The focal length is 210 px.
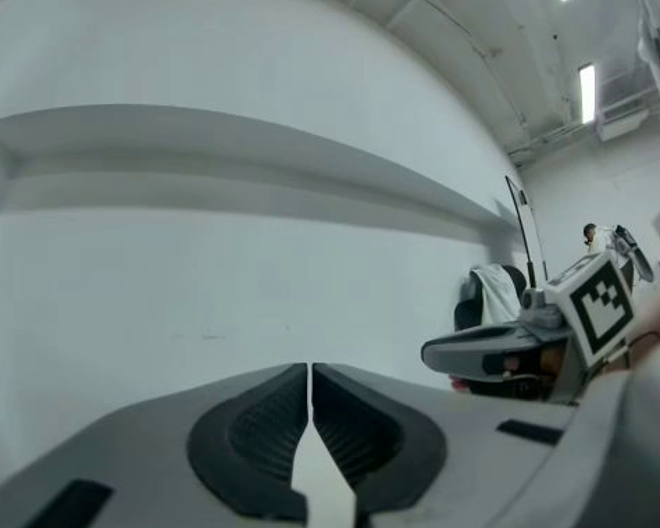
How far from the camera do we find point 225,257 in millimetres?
439

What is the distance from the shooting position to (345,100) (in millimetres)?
528

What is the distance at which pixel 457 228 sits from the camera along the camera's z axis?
44.74 inches

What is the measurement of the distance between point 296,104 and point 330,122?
96 millimetres

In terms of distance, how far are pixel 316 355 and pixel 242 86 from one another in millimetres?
673

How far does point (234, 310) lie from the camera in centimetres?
42.9

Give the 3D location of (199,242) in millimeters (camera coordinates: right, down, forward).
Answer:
(-290, -47, 412)

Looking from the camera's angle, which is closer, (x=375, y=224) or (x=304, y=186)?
(x=304, y=186)

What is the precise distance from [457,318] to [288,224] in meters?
0.900

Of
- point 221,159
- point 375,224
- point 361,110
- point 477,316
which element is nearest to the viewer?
point 221,159

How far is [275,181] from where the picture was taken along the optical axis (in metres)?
0.549

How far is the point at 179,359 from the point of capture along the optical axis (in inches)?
13.63

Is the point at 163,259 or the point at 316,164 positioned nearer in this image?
the point at 163,259

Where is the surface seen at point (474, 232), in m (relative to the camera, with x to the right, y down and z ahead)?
(0.984, -0.203, 1.293)

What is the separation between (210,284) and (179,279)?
0.067m

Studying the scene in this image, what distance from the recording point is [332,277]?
591 millimetres

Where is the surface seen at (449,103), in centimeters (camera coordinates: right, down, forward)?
(88.5, -112.6, 118.5)

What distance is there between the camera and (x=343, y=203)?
671mm

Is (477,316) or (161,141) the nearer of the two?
(161,141)

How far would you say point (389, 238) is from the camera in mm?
763

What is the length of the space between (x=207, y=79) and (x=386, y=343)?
86.7cm

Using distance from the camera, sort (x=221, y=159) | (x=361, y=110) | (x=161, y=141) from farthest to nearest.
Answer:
(x=361, y=110)
(x=221, y=159)
(x=161, y=141)

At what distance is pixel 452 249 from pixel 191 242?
1146 mm
